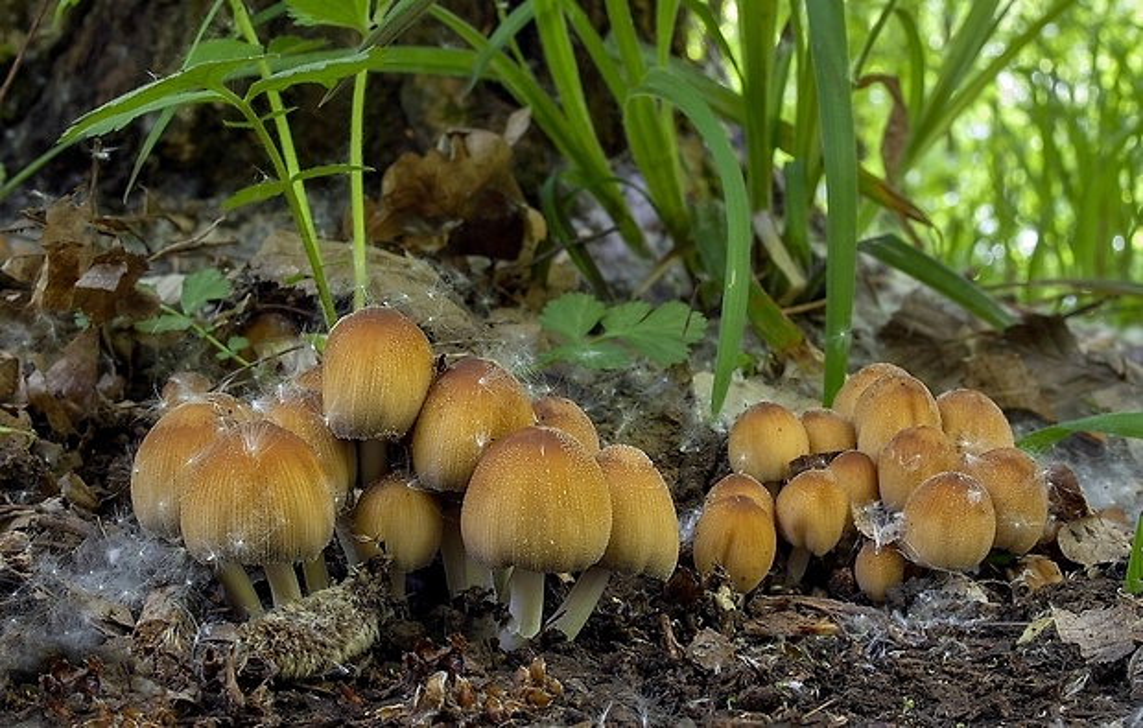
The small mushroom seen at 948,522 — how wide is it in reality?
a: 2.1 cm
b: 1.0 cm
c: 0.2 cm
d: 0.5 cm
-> a
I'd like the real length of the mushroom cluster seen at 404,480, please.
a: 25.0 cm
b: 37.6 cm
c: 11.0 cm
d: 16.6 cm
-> c
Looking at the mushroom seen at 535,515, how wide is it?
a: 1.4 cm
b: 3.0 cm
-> b
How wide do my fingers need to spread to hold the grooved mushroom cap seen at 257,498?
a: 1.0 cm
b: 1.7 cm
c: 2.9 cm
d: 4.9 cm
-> c
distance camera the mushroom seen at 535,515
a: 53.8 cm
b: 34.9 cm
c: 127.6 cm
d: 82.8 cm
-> b
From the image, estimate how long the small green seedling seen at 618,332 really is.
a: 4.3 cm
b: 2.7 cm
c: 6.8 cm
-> a
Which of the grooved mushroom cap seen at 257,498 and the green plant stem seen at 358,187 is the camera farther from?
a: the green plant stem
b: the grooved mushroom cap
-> a
